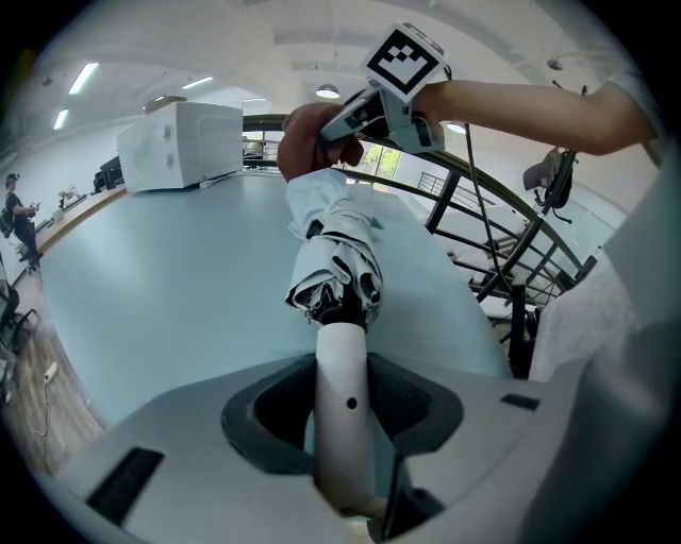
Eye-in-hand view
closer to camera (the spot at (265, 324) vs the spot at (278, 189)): the spot at (265, 324)
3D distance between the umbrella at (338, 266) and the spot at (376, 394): 0.084 m
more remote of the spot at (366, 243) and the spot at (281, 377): the spot at (366, 243)
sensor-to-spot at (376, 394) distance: 0.080 m
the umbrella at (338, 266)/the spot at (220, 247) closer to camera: the umbrella at (338, 266)
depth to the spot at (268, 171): 0.609 m
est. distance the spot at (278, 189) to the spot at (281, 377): 0.474 m
